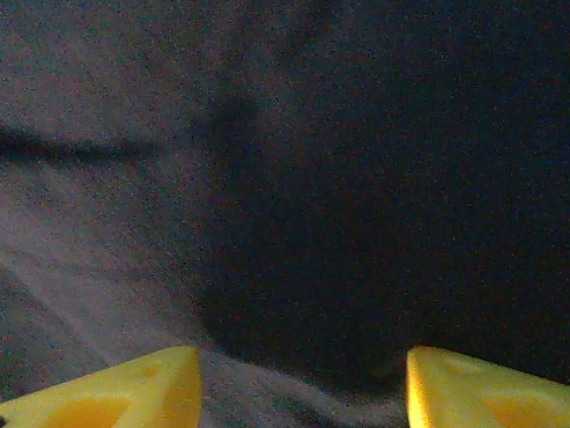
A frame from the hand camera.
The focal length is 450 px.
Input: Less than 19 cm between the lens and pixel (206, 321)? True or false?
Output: True.
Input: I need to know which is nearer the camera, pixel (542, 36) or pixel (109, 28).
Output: It's pixel (542, 36).
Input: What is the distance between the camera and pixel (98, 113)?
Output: It's roughly 12.3 cm from the lens.
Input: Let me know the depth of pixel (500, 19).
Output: 7.3 cm from the camera.
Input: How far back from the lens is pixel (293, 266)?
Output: Somewhere near 10.6 cm.
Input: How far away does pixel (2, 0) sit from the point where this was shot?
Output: Somewhere near 12.7 cm.
